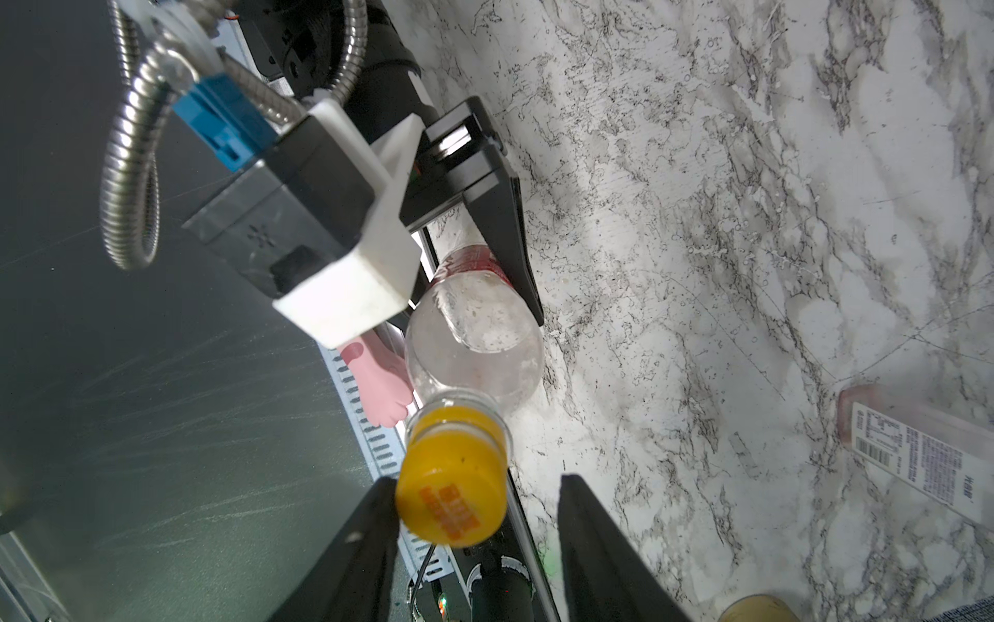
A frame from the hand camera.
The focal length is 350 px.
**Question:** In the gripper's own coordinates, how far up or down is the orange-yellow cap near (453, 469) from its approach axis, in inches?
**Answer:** up: 0.8

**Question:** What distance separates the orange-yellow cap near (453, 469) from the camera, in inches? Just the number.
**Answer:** 3.1

